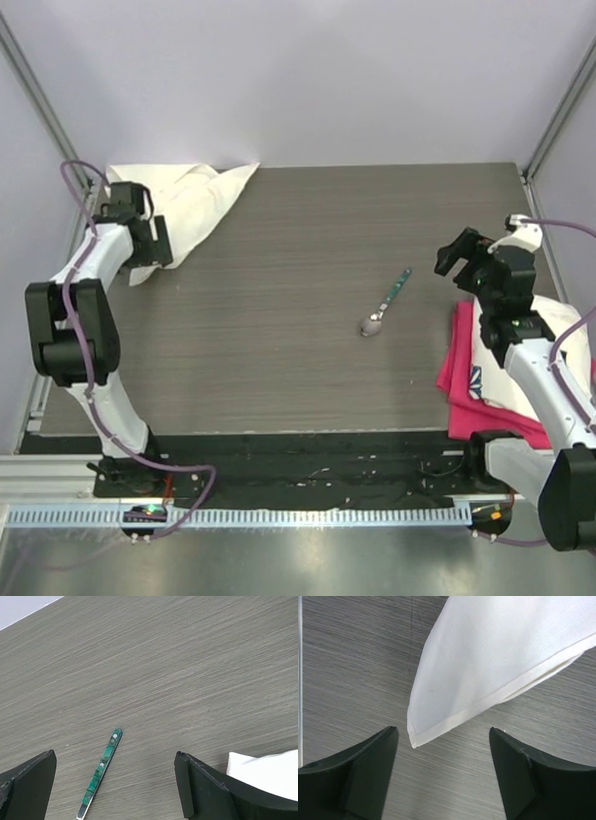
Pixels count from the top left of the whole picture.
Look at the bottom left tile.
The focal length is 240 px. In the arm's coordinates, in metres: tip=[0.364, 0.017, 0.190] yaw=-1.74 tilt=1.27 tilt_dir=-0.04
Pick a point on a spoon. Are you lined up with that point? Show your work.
Spoon: at (91, 794)
Where the gripper would land if lowered straight down: (169, 791)
Gap right in the picture ≈ -0.105 m
Gap up in the picture ≈ -0.001 m
Picture right, in the arm's axes = (cos(yaw), sin(yaw)) = (cos(-1.74), sin(-1.74)) = (-0.168, -0.986)
Picture up, in the arm's axes = (-sin(yaw), cos(yaw)) = (0.986, -0.168)
Move = gap right × picture right + gap up × picture up = -0.105 × (-0.168, -0.986) + (-0.001) × (0.986, -0.168) = (0.017, 0.104) m
Target = tip + move = (0.364, 0.017) + (0.017, 0.104) = (0.381, 0.121) m
Distance to move = √(0.017² + 0.104²) = 0.105 m
Lined up (within 0.02 m)? 0.105 ≥ 0.02, so no
